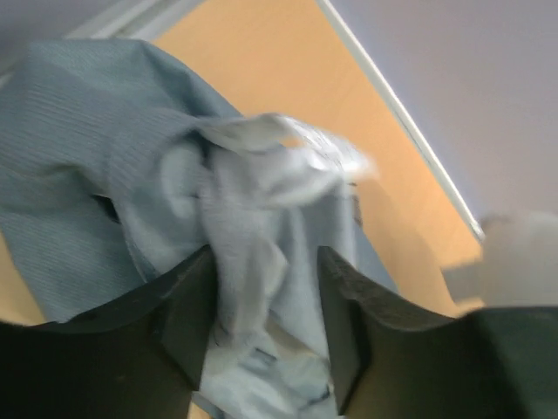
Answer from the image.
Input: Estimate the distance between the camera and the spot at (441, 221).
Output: The distance from the camera to the spot at (441, 221) is 571mm.
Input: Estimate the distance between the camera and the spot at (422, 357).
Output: The distance from the camera to the spot at (422, 357) is 47mm.
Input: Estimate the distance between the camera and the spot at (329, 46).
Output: The distance from the camera to the spot at (329, 46) is 458mm.
